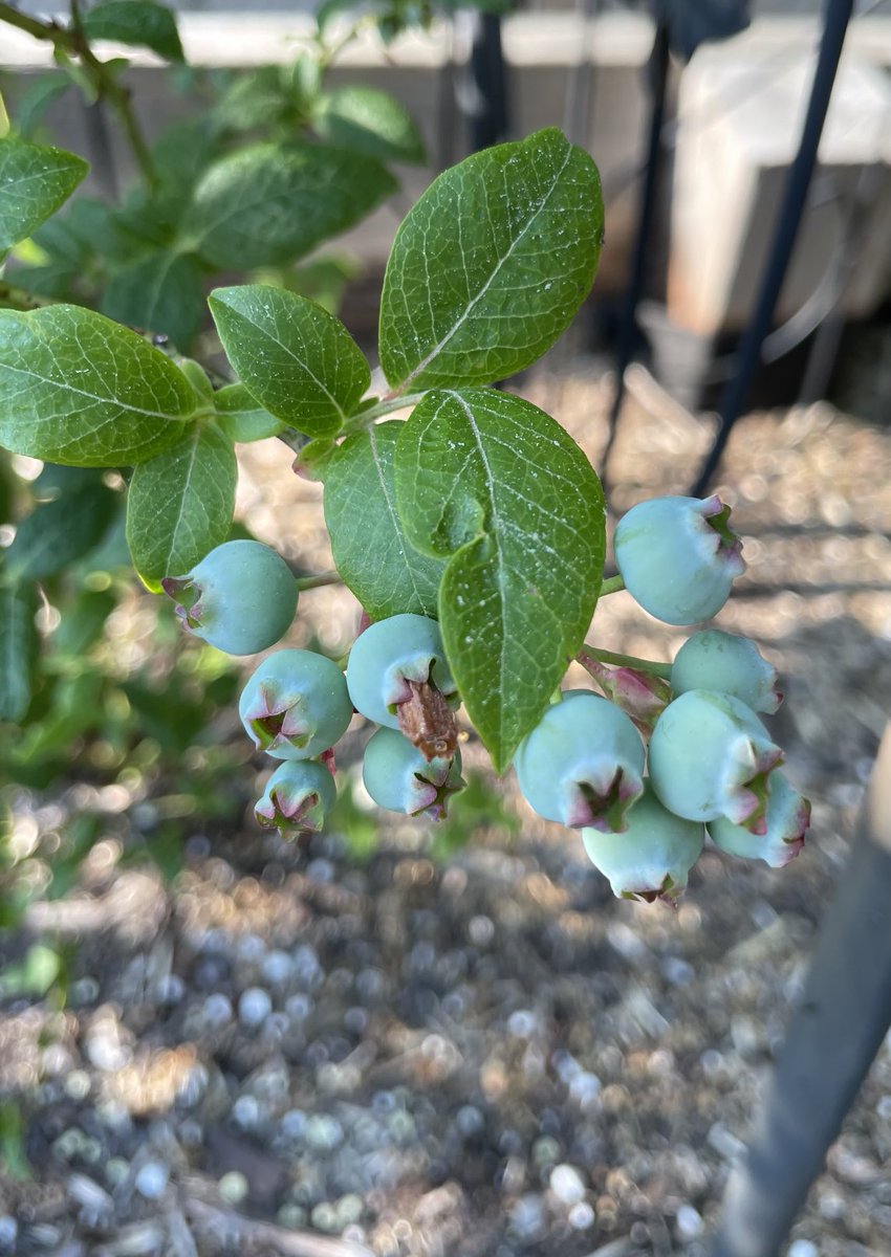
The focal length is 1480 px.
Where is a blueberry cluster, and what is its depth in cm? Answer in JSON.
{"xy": [571, 734], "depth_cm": 13.7}
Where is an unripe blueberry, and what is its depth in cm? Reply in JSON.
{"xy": [713, 759], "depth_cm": 13.9}
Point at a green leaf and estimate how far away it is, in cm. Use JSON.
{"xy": [505, 551], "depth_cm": 13.7}
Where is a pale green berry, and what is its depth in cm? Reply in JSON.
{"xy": [582, 763], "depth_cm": 13.7}
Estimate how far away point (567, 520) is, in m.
0.139
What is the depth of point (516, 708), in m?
0.132
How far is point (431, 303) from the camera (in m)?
0.157
